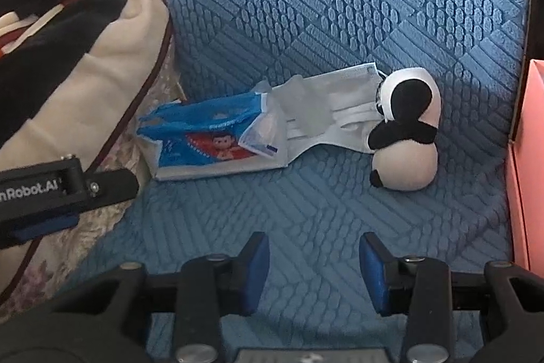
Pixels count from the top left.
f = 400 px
Operator: Hey, can you tell me if the black-and-white panda plush is narrower than 4 centimeters?
Robot: no
Operator: Which way must the black-and-white panda plush move to be centred horizontally in the photo, right or left?
Robot: left
